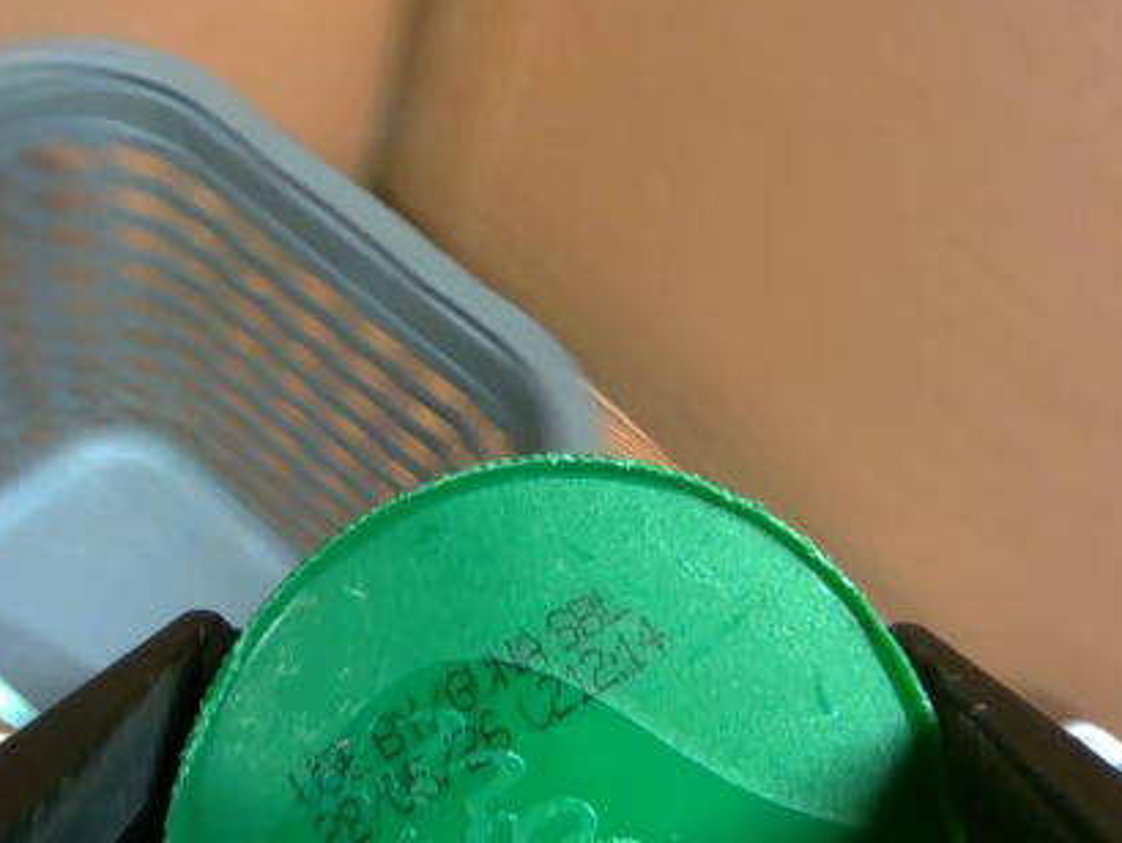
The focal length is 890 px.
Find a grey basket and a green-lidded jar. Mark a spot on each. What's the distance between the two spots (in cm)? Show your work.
Grey basket: pixel (80, 351), depth ~ 46.2 cm
Green-lidded jar: pixel (565, 660), depth ~ 7.0 cm
Difference in the image plane ~ 24.7 cm
Depth difference = 46.2 - 7.0 = 39.2 cm
Straight-line distance = sqrt(difference in the image plane**2 + depth difference**2) = sqrt(24.7**2 + 39.2**2) = 46.3 cm
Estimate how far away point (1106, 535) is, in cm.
53.8
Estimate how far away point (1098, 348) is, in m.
0.485
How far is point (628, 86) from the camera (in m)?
0.590
